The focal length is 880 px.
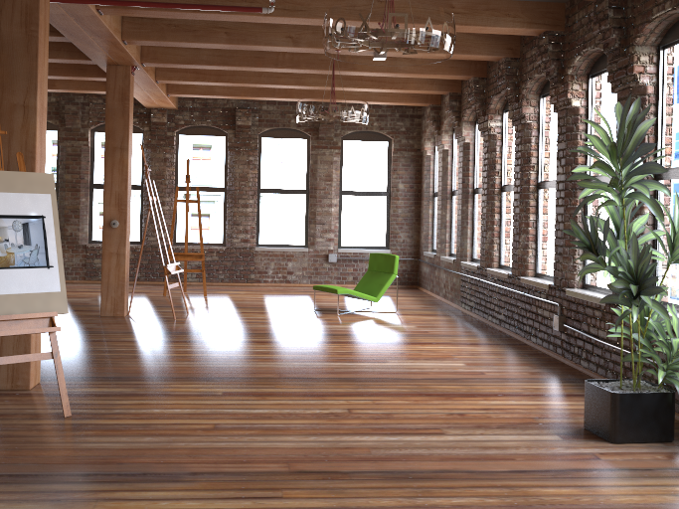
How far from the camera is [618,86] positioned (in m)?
7.05

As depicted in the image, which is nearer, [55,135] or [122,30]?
[122,30]

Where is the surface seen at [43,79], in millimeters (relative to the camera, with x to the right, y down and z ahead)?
(-2203, -1307, 6552)

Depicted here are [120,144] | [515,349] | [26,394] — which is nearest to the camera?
[26,394]

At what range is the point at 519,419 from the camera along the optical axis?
591cm

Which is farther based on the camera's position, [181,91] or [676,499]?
[181,91]

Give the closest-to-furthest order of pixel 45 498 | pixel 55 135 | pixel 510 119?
pixel 45 498 < pixel 510 119 < pixel 55 135

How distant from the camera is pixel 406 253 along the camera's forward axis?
52.7ft

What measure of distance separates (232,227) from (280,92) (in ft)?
9.84

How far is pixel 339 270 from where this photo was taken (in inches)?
629

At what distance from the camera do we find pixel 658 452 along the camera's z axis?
5.13 meters

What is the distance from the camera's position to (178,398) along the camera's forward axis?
6.35 meters

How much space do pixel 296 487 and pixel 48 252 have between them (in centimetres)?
252

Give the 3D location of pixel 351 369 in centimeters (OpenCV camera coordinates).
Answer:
(10, 99, 764)

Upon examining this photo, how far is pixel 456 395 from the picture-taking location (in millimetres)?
6649

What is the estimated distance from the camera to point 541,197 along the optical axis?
9549 mm

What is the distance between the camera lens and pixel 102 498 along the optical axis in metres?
4.16

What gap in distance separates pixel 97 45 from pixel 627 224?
6188 millimetres

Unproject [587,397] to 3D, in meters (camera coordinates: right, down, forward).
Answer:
(1.58, 0.91, 5.63)

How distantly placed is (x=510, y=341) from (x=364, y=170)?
23.5 feet

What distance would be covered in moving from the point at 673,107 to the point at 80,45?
6189 mm

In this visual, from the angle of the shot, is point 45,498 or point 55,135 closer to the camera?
point 45,498

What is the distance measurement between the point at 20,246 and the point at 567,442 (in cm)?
363
